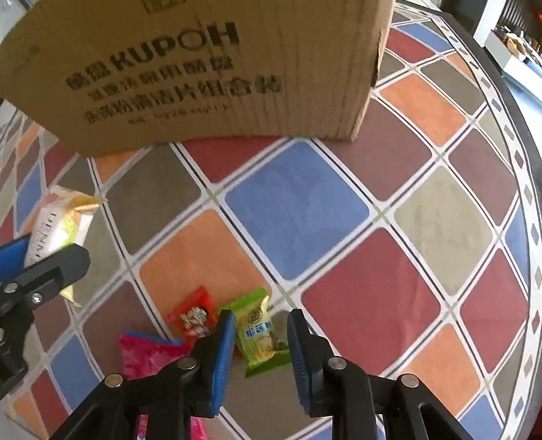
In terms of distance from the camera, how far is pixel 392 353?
4.46 inches

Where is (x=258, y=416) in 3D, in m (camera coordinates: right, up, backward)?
(-0.006, -0.112, -0.109)

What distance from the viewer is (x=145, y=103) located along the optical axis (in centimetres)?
12.1

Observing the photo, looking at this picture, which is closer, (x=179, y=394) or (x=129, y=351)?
(x=179, y=394)

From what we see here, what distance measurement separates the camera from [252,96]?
0.120 meters

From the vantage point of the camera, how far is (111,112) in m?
0.124

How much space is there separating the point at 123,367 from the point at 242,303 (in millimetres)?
90

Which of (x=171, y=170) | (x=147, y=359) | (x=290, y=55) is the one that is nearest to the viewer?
(x=290, y=55)

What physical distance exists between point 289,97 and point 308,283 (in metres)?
0.101

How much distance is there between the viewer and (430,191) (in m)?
0.141

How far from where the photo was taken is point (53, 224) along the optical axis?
0.282 ft

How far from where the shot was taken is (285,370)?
0.385 ft

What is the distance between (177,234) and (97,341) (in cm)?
10.4

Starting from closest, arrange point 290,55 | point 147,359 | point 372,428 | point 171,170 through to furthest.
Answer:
point 372,428 → point 290,55 → point 147,359 → point 171,170

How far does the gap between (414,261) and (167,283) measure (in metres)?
0.151

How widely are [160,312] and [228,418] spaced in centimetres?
7.9

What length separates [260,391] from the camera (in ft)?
0.375

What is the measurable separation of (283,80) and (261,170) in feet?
0.205

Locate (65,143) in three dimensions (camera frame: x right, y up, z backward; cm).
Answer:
(-17.0, 7.2, -14.7)

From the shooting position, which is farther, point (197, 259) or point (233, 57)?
point (197, 259)

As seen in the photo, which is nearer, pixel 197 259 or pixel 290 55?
pixel 290 55

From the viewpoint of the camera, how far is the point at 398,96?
169 mm

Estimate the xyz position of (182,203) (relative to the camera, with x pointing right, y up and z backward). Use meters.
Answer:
(-0.058, 0.012, -0.155)
